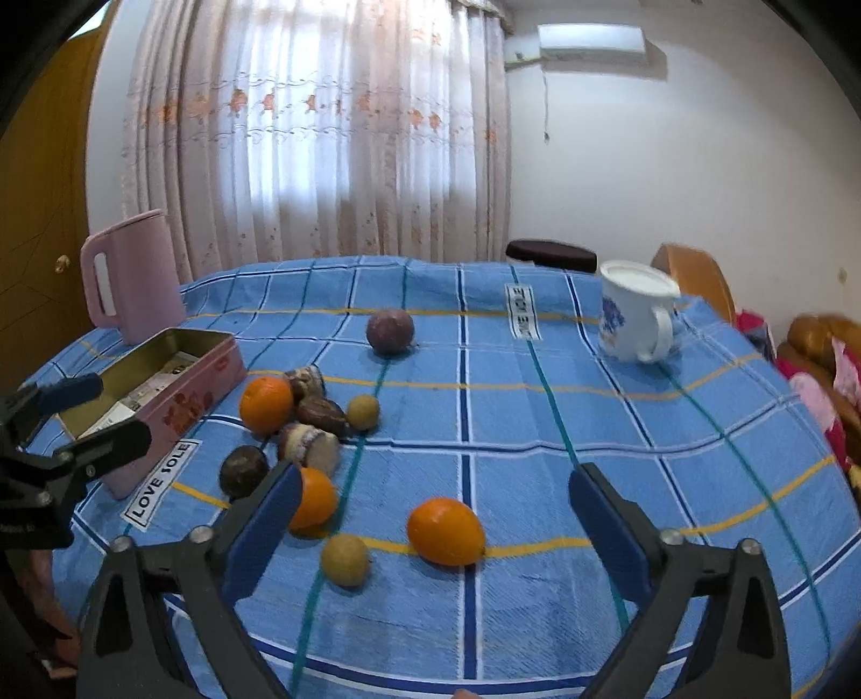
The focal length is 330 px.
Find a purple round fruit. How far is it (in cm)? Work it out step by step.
Location: (390, 331)
Opposite edges: (365, 333), (414, 333)
Span in the image = 414 - 365 = 49 px
Physical span ≈ 5.0 cm
Distance = focal length · physical span / span in the image = 330 · 5.0 / 49 = 33.7 cm
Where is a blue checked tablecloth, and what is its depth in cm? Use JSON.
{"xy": [538, 420], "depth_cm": 24.9}
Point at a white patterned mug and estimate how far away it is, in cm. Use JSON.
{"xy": [635, 312], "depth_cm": 29.9}
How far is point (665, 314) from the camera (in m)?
0.276
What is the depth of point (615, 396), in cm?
27.9
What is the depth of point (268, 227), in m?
1.091
